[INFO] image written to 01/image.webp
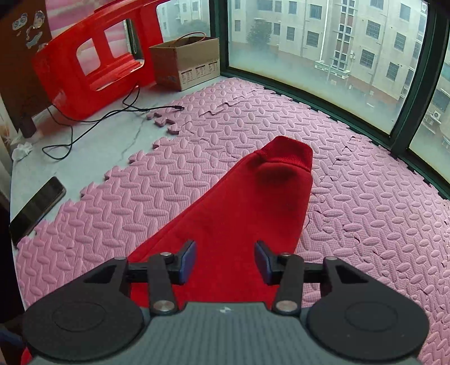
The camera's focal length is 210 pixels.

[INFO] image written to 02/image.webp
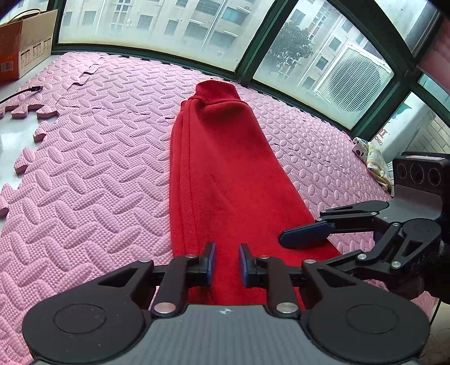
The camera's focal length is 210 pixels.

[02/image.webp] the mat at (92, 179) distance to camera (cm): 17.3
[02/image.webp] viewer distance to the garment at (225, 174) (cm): 21.6
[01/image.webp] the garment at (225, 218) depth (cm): 24.0
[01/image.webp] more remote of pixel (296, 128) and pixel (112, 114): pixel (112, 114)
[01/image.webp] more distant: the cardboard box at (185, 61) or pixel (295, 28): cardboard box at (185, 61)
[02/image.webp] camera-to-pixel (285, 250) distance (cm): 19.7
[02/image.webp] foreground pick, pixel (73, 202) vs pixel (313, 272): pixel (313, 272)
